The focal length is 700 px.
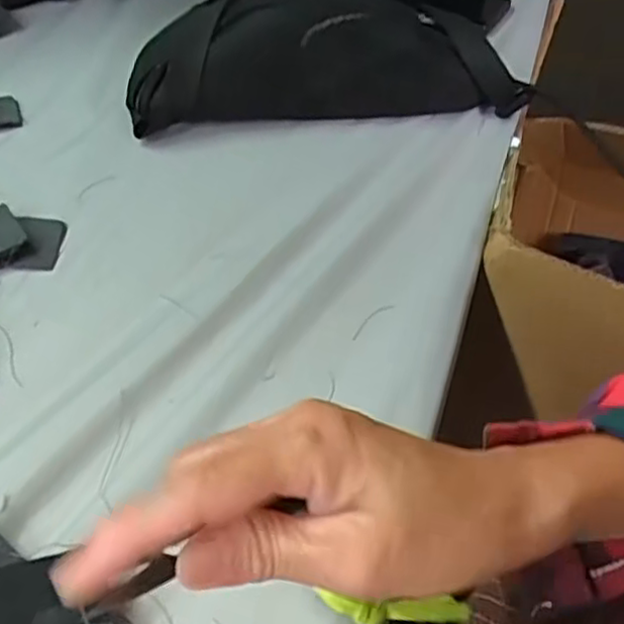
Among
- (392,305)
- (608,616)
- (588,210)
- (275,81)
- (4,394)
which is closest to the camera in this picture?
(608,616)

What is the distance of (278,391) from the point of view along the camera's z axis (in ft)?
1.333

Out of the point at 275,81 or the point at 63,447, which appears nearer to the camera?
the point at 63,447

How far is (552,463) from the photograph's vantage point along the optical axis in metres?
0.251

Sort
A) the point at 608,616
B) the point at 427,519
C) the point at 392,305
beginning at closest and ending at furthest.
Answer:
the point at 427,519
the point at 608,616
the point at 392,305

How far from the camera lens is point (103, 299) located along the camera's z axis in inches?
17.58

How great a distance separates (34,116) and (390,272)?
31.7 cm

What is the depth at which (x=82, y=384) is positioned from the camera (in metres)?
0.398

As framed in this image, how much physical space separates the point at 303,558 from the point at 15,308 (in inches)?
11.67

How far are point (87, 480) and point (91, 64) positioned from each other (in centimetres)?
39.3

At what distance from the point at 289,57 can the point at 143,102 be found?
118mm

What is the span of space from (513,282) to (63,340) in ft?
0.941

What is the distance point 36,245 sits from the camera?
469 millimetres

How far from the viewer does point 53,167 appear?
1.710 ft

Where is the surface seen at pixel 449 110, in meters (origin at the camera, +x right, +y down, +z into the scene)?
(0.113, -0.166, 0.570)

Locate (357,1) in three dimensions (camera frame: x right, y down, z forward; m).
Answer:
(0.038, -0.256, 0.572)

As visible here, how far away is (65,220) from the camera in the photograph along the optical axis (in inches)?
19.19

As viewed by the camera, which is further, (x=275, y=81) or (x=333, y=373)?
(x=275, y=81)

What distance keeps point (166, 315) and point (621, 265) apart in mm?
745

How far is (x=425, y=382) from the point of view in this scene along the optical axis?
42.3cm

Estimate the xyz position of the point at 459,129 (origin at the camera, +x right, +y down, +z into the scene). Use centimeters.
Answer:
(12.0, -14.8, 56.3)

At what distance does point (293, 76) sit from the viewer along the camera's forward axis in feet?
1.821

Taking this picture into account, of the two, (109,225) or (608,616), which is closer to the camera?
(608,616)
